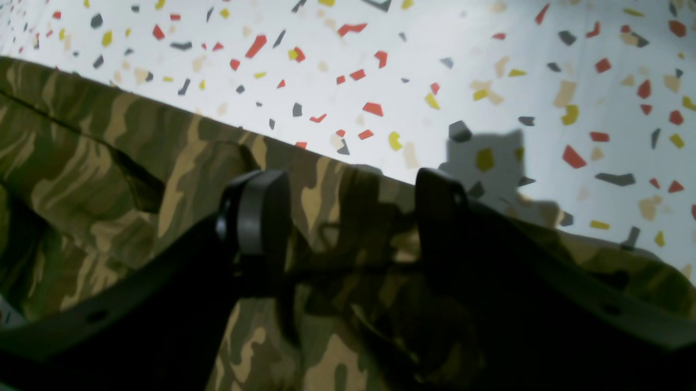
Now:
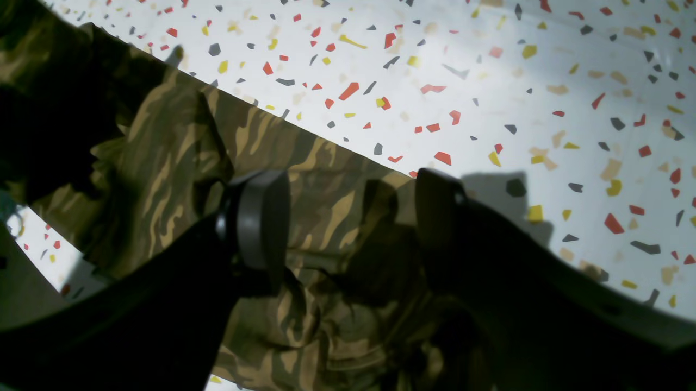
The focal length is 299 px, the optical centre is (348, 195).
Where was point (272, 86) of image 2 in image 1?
[166, 53]
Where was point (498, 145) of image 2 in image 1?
[434, 85]
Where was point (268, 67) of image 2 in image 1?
[159, 31]
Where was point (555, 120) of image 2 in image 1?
[496, 45]
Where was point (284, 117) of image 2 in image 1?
[184, 89]
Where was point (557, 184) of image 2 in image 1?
[505, 120]
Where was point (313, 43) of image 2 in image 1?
out of view
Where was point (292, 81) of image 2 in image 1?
[189, 44]
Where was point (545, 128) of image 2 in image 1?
[485, 56]
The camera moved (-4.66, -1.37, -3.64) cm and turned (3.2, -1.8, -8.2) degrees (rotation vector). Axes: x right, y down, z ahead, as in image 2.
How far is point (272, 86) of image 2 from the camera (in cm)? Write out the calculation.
In image 1: (166, 53)
Lens distortion: small
With the camera's turn undone = (166, 53) rotated by (-3.2, 1.8, 8.2) degrees = (203, 53)
Shift in x = 203 - 272 = -69 px
Pixels from centre = 203 - 348 = -145 px
Depth = (focal length * move right - pixels from centre * move ahead) / shift = (299 * (-4.66) - (-145) * (-3.64)) / (-69) = (-1393.34 - 527.8) / (-69) = -1921.14 / (-69) = 27.8 cm
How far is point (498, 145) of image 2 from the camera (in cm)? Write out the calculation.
In image 1: (434, 85)
Lens distortion: small
With the camera's turn undone = (434, 85) rotated by (-3.2, 1.8, 8.2) degrees = (456, 116)
Shift in x = 456 - 498 = -42 px
Pixels from centre = 456 - 348 = 108 px
Depth = (focal length * move right - pixels from centre * move ahead) / shift = (299 * (-4.66) - 108 * (-3.64)) / (-42) = (-1393.34 - (-393.12)) / (-42) = -1000.22 / (-42) = 23.8 cm
